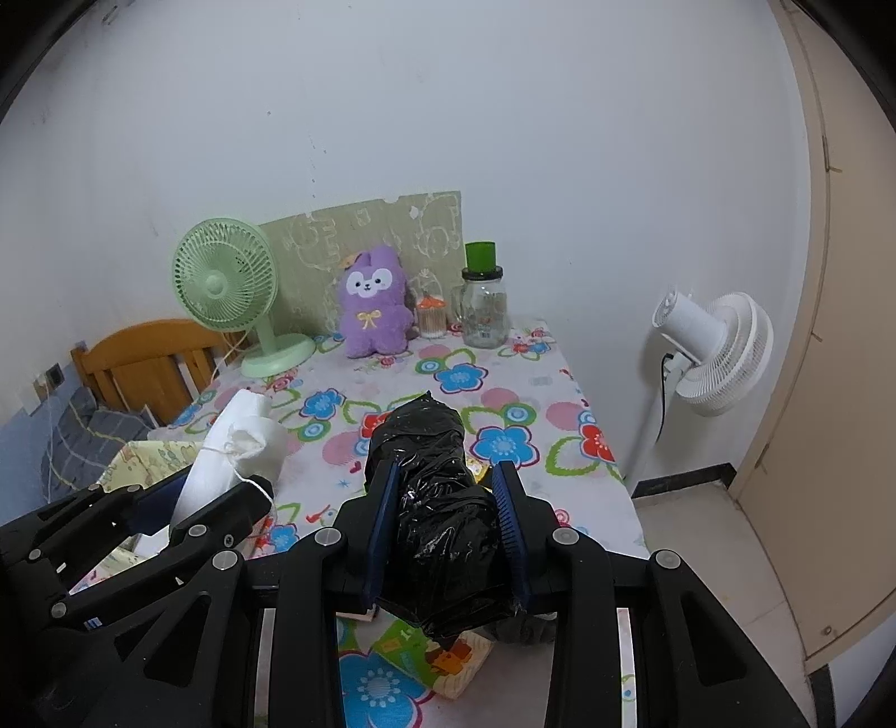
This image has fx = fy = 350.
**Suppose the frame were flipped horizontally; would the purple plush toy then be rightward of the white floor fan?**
yes

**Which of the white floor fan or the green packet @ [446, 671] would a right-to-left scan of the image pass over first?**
the white floor fan

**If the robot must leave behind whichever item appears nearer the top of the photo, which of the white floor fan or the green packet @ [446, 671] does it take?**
the green packet

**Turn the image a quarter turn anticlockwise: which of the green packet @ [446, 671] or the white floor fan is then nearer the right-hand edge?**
the green packet

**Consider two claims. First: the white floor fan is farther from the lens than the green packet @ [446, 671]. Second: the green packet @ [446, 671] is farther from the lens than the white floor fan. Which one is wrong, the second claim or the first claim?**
the second claim

